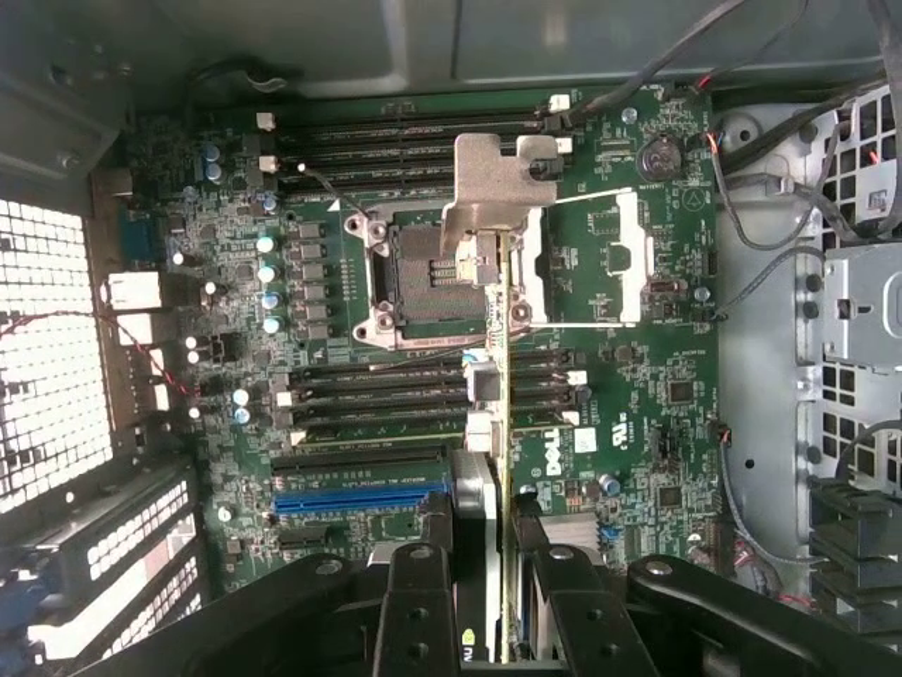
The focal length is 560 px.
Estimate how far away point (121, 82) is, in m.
0.235
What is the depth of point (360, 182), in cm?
28.4
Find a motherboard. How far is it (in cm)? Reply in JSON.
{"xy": [330, 325], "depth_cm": 29.1}
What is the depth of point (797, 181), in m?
0.312
